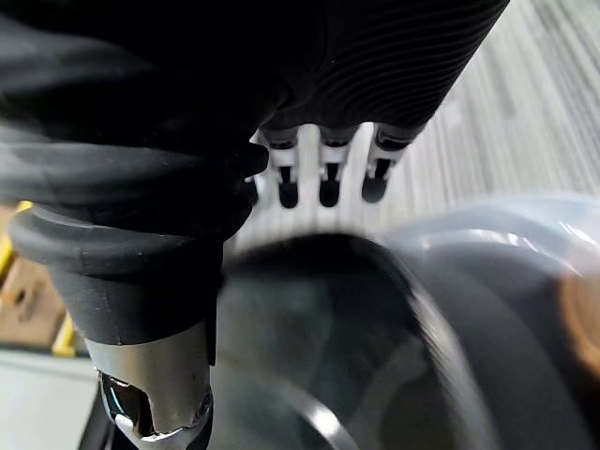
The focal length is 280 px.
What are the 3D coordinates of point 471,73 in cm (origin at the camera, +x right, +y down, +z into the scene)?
(41.2, -39.0, 65.7)

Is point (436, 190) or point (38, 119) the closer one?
point (38, 119)

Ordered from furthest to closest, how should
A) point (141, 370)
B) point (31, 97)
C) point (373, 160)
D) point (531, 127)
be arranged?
point (531, 127) → point (373, 160) → point (141, 370) → point (31, 97)

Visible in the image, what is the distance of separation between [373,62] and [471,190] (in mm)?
634

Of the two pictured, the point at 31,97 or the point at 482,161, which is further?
the point at 482,161

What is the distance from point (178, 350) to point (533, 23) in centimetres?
87.1

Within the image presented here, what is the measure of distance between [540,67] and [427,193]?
30.9cm

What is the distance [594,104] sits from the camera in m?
0.456

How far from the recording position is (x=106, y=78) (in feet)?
0.112

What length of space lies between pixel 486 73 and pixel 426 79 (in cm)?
76.7

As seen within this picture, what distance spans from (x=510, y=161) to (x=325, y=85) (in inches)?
25.12

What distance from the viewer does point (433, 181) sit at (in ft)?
2.159

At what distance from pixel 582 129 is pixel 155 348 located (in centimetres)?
68.1

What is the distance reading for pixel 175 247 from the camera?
0.052 meters

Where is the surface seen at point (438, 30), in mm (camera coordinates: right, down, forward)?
(27, -39, 52)

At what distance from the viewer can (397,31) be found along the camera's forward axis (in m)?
0.050

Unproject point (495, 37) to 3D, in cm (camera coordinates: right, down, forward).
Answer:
(45.5, -46.0, 63.2)

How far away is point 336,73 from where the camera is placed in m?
0.059

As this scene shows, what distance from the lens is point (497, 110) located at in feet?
1.924

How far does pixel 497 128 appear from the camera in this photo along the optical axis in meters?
0.576

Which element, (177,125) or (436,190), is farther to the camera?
(436,190)

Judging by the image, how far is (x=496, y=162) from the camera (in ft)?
1.835

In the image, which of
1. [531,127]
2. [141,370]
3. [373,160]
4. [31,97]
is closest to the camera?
[31,97]
